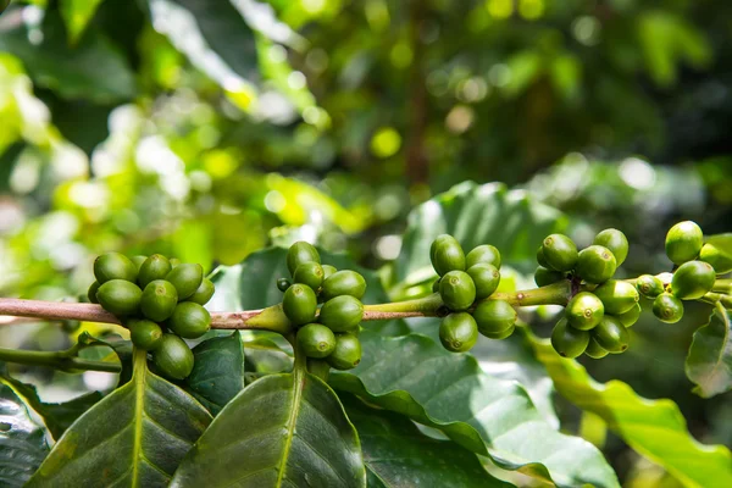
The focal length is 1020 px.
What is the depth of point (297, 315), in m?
0.306
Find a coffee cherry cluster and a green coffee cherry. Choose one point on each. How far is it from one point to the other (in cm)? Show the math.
Coffee cherry cluster: at (333, 310), depth ≈ 30.8 cm
Green coffee cherry: at (342, 314), depth ≈ 30.6 cm
Gap across the image ≈ 0.3 cm
Depth gap = 30.8 − 30.6 = 0.2 cm
Total distance = √(gap across the image² + depth gap²) = √(0.3² + 0.2²) = 0.4 cm
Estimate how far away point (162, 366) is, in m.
0.310
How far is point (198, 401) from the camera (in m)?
0.315
